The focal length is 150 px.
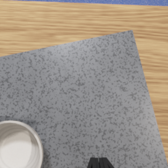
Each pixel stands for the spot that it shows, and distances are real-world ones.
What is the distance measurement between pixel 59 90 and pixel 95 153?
0.389 ft

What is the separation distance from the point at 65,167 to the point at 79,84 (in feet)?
0.444

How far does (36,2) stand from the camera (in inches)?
11.50

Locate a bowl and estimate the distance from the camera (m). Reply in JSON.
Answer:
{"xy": [9, 146], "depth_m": 0.251}

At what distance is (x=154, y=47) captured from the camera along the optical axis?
10.64 inches

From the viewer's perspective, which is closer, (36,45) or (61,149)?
(61,149)

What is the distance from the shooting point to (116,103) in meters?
0.258

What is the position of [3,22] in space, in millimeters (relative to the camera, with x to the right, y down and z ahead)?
(-150, -114, 289)

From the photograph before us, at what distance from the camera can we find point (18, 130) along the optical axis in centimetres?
25.1

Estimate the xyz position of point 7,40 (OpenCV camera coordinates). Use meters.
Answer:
(-0.139, -0.078, 0.284)

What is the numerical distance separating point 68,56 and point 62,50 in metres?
0.015

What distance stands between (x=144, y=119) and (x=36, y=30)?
0.244m

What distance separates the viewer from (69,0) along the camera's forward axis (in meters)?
0.985

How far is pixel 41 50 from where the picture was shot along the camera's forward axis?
27.6 centimetres

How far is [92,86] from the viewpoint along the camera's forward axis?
26.3 cm

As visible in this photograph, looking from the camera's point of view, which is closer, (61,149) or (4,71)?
(61,149)

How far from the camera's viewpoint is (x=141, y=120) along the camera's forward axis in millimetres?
252
